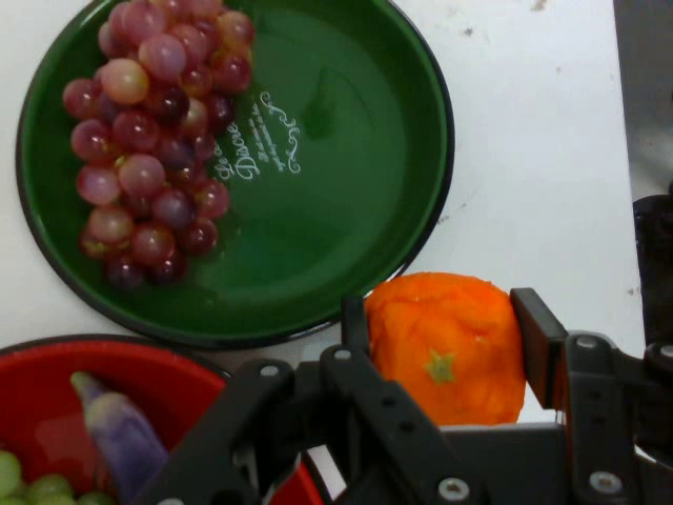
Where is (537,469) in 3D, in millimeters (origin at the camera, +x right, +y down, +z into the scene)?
(33, 36, 105)

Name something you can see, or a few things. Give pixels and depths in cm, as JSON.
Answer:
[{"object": "purple eggplant", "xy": [121, 438], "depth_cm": 28.2}, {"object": "red plate", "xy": [64, 367], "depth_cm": 29.4}, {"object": "green plate", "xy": [348, 158], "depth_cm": 35.3}]

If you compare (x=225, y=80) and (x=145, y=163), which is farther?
(x=225, y=80)

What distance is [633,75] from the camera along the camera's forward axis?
0.988m

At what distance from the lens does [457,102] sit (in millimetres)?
368

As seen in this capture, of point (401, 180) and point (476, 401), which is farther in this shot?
point (401, 180)

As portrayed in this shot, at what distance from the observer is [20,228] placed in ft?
1.133

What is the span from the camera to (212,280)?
33.3cm

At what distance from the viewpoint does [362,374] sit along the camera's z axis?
0.441 feet

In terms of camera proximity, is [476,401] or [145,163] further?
[145,163]

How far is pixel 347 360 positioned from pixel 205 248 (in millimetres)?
199

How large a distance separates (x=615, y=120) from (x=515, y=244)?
0.095 meters

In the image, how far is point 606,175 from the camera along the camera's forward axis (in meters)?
0.353

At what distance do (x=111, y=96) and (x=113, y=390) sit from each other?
13.7cm

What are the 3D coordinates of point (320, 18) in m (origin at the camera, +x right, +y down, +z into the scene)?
(-0.010, -0.135, 0.369)

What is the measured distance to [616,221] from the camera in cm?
34.5

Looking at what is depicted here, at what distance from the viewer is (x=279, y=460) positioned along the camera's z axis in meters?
0.139

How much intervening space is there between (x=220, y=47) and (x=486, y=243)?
0.570 feet
